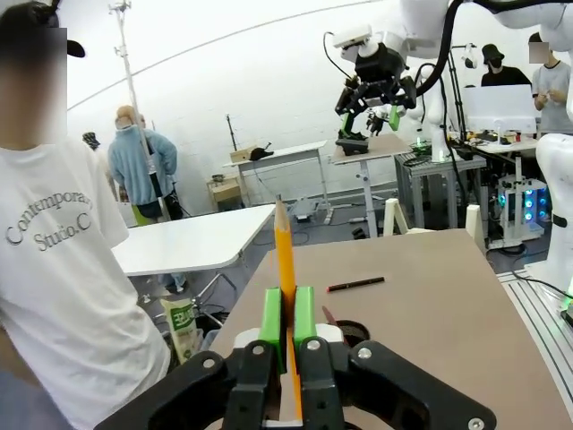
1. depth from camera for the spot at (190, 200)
4.97 m
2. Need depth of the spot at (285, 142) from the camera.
4.38 m
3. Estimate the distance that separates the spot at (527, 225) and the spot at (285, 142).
3.19 m
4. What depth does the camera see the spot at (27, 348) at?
0.43 m
